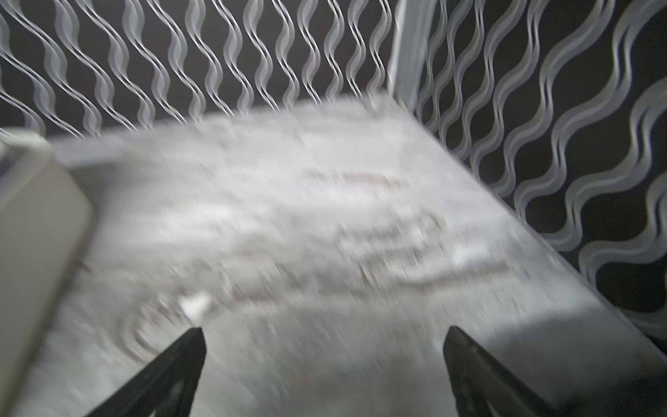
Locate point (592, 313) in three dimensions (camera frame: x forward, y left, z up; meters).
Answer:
(0.183, -0.183, -0.070)

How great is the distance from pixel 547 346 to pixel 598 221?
11.3 centimetres

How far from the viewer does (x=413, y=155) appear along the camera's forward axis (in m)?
0.314

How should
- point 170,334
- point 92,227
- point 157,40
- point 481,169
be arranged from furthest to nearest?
point 157,40
point 481,169
point 92,227
point 170,334

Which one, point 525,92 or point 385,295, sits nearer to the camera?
point 385,295

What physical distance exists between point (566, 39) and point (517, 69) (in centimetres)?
4.4

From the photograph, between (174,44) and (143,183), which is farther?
(174,44)

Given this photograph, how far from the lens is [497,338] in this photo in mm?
170

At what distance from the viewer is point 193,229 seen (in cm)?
23.1

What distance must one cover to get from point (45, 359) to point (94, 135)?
327mm

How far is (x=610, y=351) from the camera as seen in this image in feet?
0.544

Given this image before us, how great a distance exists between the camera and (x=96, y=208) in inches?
9.80

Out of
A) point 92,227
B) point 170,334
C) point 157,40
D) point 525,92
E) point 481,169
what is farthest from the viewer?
point 157,40

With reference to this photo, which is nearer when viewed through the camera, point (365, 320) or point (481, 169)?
point (365, 320)

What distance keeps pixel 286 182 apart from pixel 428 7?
352 millimetres

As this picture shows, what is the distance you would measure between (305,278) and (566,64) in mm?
294

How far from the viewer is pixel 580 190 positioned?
221mm

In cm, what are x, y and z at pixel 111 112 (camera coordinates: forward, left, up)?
(38.1, 36.6, 14.7)

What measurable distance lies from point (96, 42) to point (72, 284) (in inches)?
13.27

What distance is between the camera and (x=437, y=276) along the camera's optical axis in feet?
0.659

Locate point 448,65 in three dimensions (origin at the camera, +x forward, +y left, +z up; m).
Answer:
(0.358, -0.167, 0.196)

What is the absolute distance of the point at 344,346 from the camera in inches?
6.53

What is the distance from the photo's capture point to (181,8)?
0.329 meters
